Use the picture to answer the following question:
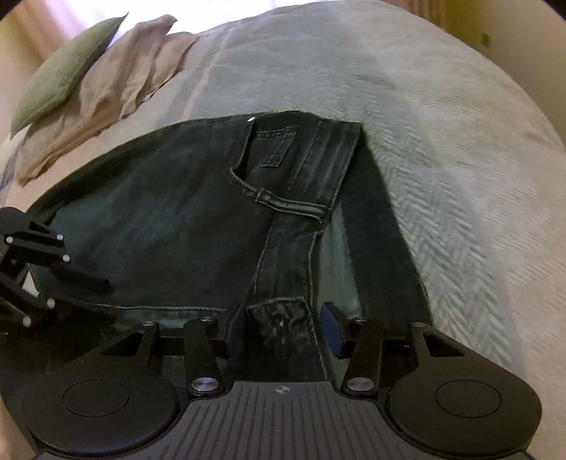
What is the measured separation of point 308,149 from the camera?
19.5 cm

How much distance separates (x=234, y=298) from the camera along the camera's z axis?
0.520 ft

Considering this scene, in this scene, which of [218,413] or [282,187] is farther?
[282,187]

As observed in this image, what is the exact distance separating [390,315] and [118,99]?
0.702m

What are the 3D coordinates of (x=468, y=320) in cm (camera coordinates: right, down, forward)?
(11.4, 4.4, 12.2)

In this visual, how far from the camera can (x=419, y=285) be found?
138 mm

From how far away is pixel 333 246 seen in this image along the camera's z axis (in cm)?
15.7

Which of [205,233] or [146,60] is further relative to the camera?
[146,60]

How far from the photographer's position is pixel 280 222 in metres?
0.171

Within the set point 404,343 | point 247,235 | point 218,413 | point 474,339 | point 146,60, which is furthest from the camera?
point 146,60

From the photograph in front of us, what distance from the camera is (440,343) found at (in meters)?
0.071

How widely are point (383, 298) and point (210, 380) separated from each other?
10.5 centimetres

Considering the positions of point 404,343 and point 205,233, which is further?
point 205,233

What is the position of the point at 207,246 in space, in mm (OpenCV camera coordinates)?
(-48, 0, 178)

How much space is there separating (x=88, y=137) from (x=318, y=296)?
784mm

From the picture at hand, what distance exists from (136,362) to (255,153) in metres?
0.204

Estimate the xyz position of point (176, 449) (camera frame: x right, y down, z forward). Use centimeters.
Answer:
(-1.9, 3.9, 3.7)

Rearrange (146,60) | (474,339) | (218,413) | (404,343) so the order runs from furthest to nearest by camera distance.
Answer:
1. (146,60)
2. (474,339)
3. (404,343)
4. (218,413)

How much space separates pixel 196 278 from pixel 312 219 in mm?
86

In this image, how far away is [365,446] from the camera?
0.126 ft

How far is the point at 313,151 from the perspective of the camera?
19.3 cm

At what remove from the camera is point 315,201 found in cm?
17.2

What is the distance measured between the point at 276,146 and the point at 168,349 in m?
0.184
